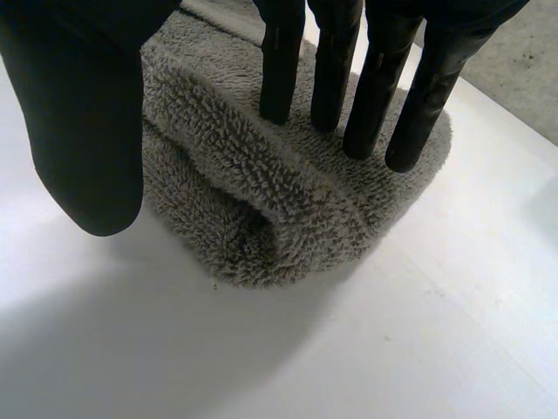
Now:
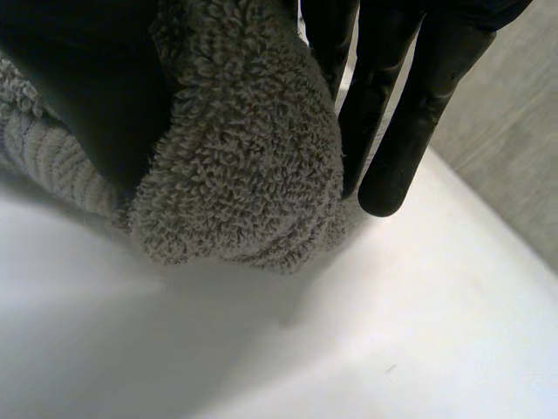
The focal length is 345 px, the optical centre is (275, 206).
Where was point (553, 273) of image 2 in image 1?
[495, 102]
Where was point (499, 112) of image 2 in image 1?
out of view
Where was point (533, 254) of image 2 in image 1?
[477, 90]
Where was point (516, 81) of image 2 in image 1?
out of view
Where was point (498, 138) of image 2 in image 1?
out of view
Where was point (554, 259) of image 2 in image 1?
[495, 91]
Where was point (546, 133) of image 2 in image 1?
out of view
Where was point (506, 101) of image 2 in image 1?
out of view
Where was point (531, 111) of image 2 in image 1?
out of view
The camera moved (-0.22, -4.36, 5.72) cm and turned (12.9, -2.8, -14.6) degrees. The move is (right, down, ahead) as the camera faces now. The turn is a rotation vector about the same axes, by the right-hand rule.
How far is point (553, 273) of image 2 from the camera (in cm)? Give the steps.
Match in image 1: (495, 102)
Lens distortion: small
Corrected for the turn = (495, 102) rotated by (-12.9, 2.8, 14.6) degrees = (523, 240)
Parallax in y = 240 - 273 = -33 px
Pixels from centre = 240 - 206 = 34 px
Depth = (focal length * move down - pixels from centre * move ahead) / parallax = (345 * (-4.36) - 34 * 5.72) / (-33) = (-1504.2 - 194.48) / (-33) = -1698.68 / (-33) = 51.5 cm
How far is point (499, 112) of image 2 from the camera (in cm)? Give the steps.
Match in image 1: out of view, so can't triangulate
Depth by eye ≈ 58.1 cm
